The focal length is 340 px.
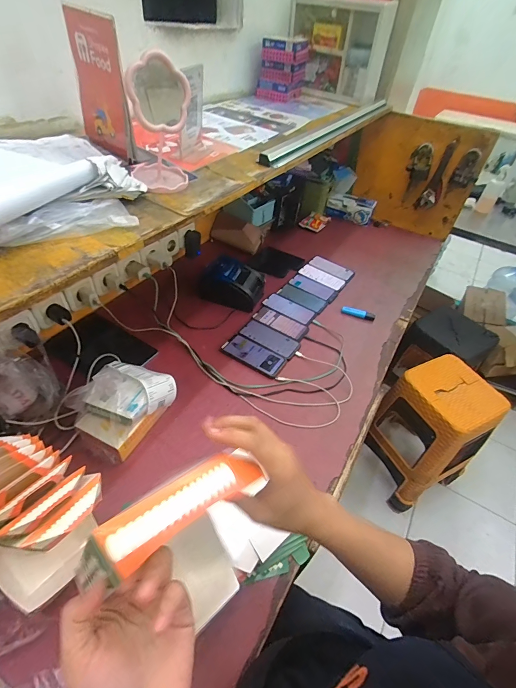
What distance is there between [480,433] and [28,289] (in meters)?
1.336

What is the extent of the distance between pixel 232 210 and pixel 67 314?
74.1 centimetres

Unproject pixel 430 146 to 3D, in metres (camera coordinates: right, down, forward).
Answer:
(0.664, -0.758, 1.296)

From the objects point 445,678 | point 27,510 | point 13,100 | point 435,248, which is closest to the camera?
point 445,678

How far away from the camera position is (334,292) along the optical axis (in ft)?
3.795

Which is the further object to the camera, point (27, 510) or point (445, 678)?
point (27, 510)

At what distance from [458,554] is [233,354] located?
61.62 inches

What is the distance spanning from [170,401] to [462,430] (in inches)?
38.73

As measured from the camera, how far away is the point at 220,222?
4.316ft

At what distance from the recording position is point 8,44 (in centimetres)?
60.8

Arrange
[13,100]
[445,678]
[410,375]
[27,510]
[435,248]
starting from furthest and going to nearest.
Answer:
1. [435,248]
2. [410,375]
3. [13,100]
4. [27,510]
5. [445,678]

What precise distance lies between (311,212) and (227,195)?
3.091 feet

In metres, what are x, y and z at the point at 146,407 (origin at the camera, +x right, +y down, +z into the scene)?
(-0.225, 0.128, 0.678)

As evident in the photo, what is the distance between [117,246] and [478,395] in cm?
129.7

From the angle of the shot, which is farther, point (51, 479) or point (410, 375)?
point (410, 375)

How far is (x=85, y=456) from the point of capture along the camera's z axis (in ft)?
2.250

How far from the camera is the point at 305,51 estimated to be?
1132mm

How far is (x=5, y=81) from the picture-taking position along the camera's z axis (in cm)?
62.9

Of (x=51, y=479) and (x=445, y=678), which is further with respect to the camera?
(x=51, y=479)

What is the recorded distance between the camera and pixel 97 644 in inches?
8.19

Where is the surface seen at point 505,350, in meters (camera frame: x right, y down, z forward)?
(1.294, 0.032, 1.758)

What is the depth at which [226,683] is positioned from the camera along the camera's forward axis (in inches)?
18.78

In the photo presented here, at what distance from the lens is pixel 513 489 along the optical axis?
1666 millimetres
